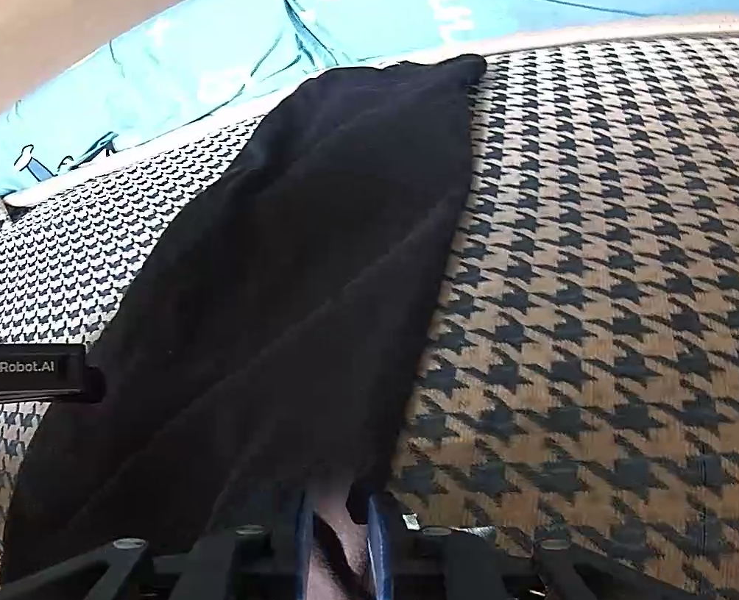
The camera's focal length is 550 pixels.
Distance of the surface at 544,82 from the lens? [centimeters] 38 cm.
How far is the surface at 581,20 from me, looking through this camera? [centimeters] 47 cm.
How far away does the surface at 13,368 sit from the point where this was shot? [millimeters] 172 mm.
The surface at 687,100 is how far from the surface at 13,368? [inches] 16 in.
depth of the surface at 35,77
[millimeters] 1284 mm.
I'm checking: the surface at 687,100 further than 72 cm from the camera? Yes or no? No.
